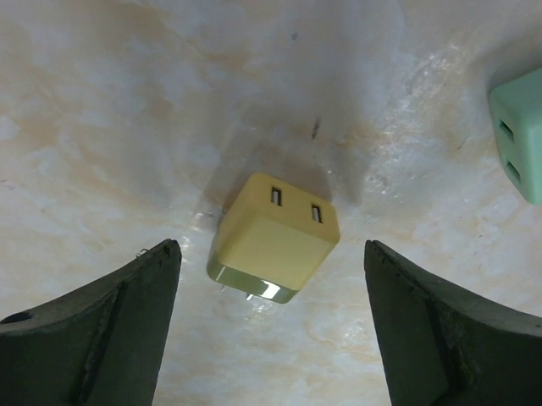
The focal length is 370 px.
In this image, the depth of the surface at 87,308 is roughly 0.080 m.
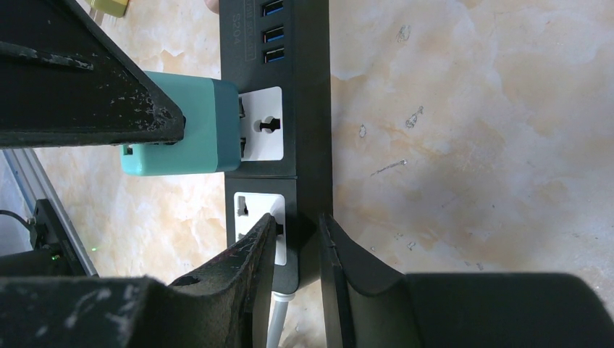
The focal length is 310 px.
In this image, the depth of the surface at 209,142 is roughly 0.134 m.
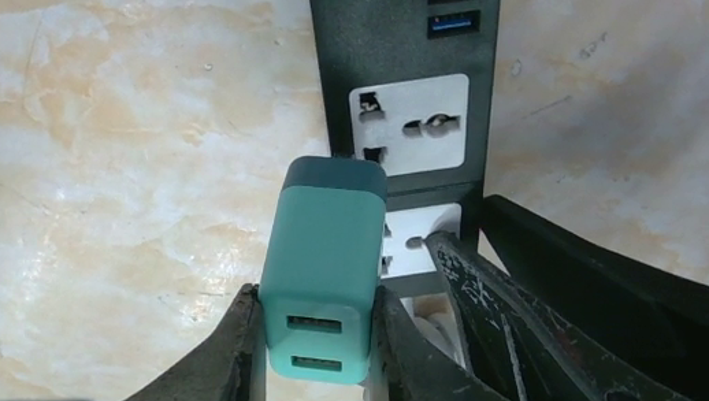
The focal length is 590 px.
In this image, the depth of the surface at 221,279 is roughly 0.257 m.
